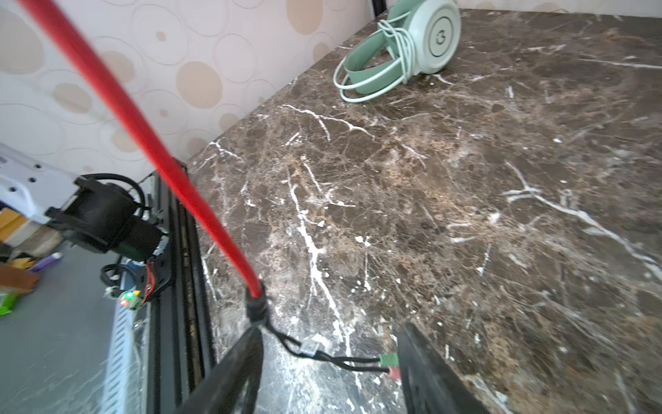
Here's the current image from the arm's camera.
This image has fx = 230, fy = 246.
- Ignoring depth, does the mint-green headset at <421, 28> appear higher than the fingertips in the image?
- Yes.
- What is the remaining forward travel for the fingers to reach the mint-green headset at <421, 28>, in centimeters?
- 37.0 cm.
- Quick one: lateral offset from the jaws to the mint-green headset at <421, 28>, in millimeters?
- Right: 146 mm.
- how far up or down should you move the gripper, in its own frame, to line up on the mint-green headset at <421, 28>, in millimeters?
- Up: 153 mm.
